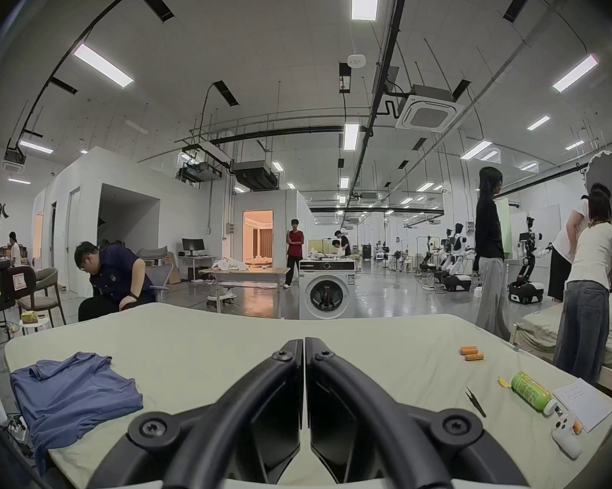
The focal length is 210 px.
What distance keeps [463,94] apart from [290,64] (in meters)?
4.85

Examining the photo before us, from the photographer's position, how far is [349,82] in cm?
450.3

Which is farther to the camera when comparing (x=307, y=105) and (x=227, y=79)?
(x=307, y=105)

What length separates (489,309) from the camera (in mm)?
1268

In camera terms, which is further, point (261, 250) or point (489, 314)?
point (261, 250)

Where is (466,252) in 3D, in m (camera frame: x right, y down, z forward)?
(3.592, 0.173, 3.894)

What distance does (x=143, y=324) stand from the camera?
2.761ft

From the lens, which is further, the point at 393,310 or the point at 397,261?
the point at 397,261

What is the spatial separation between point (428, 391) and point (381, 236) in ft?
26.46

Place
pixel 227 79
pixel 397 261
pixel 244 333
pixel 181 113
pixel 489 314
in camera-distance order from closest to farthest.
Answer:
pixel 244 333, pixel 489 314, pixel 227 79, pixel 181 113, pixel 397 261

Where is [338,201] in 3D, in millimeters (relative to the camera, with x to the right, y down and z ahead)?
(1363, -1809, 8793)

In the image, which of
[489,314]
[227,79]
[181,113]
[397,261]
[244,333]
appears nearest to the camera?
[244,333]

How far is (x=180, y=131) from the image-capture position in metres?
6.21

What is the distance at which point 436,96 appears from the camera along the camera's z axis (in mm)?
2462

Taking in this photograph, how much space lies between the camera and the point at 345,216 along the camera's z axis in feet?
27.22

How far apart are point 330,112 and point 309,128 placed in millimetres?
1946

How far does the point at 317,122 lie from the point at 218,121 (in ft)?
10.96

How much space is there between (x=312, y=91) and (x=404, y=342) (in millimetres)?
6260

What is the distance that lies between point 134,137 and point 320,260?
8.34m

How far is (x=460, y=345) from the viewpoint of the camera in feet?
2.11

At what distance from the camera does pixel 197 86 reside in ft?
13.95

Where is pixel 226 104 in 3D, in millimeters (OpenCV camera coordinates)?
(-2404, -4242, 5260)

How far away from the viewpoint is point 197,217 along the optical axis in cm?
650.8
